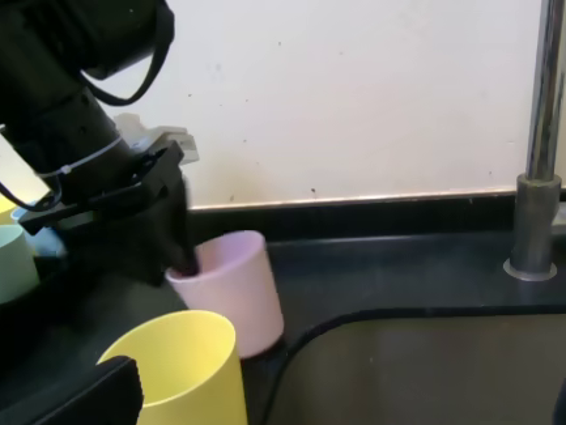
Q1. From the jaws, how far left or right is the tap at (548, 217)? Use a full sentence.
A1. The left/right displacement of the tap at (548, 217) relative to the tool tip is 169 mm right.

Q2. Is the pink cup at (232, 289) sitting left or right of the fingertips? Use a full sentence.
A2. In the photo, the pink cup at (232, 289) is found to the left of the gripper.

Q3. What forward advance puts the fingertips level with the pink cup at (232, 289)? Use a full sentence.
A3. Counting only the direction the gripper points, the pink cup at (232, 289) is ahead of the jaw tips by 183 mm.

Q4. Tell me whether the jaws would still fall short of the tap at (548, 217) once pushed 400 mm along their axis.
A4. No

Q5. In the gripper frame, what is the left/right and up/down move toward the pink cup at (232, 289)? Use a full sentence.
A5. To center the pink cup at (232, 289) on the tool axis, the gripper moves 87 mm left and 101 mm down.

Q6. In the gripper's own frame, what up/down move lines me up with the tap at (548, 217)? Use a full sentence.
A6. The gripper's vertical error to the tap at (548, 217), expressed in its own frame, is 83 mm down.

